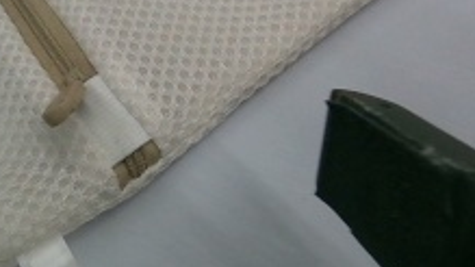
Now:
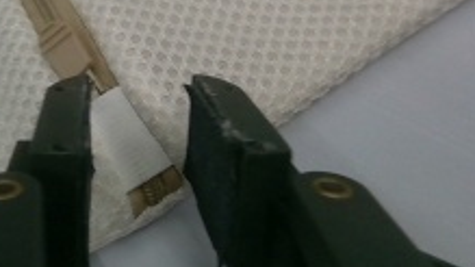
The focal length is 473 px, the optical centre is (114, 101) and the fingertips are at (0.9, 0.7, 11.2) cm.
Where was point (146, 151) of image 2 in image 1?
[126, 128]
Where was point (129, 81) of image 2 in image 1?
[107, 69]
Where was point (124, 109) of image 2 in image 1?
[104, 94]
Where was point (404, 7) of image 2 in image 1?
out of view
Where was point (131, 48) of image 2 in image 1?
[107, 41]
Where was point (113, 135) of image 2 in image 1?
[97, 117]
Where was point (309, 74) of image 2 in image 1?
[264, 54]
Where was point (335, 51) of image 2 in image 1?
[285, 32]
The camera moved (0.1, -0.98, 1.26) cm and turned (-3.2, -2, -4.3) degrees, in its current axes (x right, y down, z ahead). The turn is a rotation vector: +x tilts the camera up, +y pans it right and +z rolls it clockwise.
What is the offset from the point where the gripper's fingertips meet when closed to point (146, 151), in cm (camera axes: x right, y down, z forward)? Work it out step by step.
Match in image 1: (126, 128)
Lens distortion: small
Without the rotation = (126, 128) rotated by (3.2, 2, 4.3) degrees = (141, 103)
Disparity in y = 103 − 151 = -48 px
Pixels from centre = 103 − 101 = 2 px
Depth = (focal length × move down − pixels from centre × move ahead) / disparity = (473 × (-0.98) − 2 × 1.26) / (-48) = (-463.54 − 2.52) / (-48) = -466.06 / (-48) = 9.7 cm
Right of the camera = (x − centre x) × depth / focal length = (146 − 114) × 9.7 / 473 = 0.7 cm
Down from the camera = (y − centre y) × depth / focal length = (151 − 101) × 9.7 / 473 = 1.0 cm
Offset = (right, down, depth) − fingertips = (0.7, 1.0, 9.7) − (0.9, 0.7, 11.2) = (-0.2, 0.3, -1.5) cm
Between the fingers? yes
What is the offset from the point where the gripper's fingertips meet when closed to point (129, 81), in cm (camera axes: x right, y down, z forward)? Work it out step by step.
Match in image 1: (107, 69)
Lens distortion: small
Without the rotation = (107, 69) rotated by (3.2, 2, 4.3) degrees = (127, 43)
Disparity in y = 43 − 81 = -38 px
Pixels from centre = 43 − 101 = -58 px
Depth = (focal length × move down − pixels from centre × move ahead) / disparity = (473 × (-0.98) − (-58) × 1.26) / (-38) = (-463.54 − (-73.08)) / (-38) = -390.46 / (-38) = 10.3 cm
Right of the camera = (x − centre x) × depth / focal length = (129 − 114) × 10.3 / 473 = 0.3 cm
Down from the camera = (y − centre y) × depth / focal length = (81 − 101) × 10.3 / 473 = -0.4 cm
Offset = (right, down, depth) − fingertips = (0.3, -0.4, 10.3) − (0.9, 0.7, 11.2) = (-0.6, -1.1, -0.9) cm
Between the fingers? maybe
